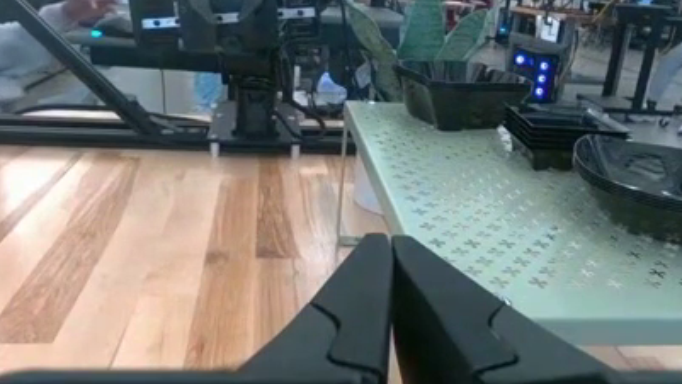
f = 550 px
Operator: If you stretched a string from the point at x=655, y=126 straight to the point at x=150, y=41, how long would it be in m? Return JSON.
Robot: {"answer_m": 4.892}
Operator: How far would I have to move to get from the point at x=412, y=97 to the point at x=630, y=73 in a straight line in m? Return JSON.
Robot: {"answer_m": 4.985}
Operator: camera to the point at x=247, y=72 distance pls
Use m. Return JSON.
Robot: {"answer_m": 0.708}
